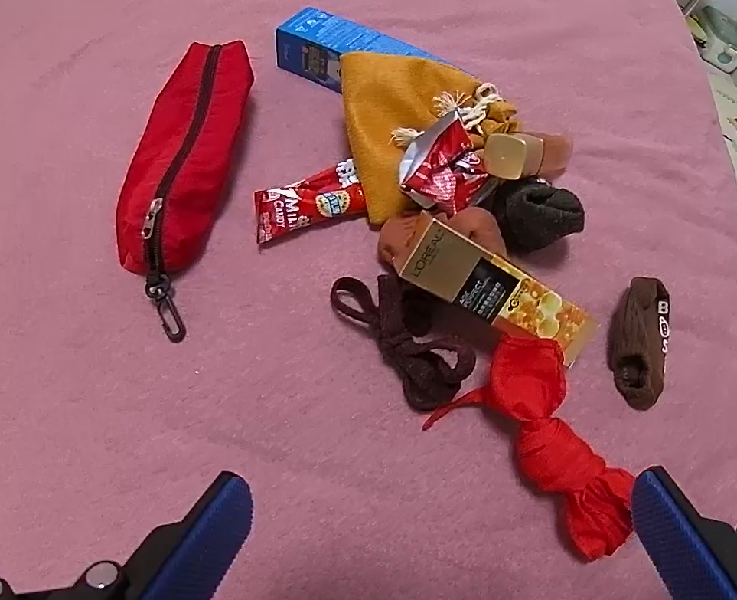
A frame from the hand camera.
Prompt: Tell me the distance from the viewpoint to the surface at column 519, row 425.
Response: 25.7 centimeters

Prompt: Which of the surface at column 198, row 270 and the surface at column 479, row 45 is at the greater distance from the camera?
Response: the surface at column 479, row 45

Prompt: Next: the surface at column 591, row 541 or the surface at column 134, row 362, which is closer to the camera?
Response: the surface at column 591, row 541

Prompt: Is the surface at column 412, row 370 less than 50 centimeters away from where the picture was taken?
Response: yes

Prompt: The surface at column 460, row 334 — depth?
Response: 30.3 centimeters

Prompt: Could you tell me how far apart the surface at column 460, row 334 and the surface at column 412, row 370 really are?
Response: 5.2 centimeters

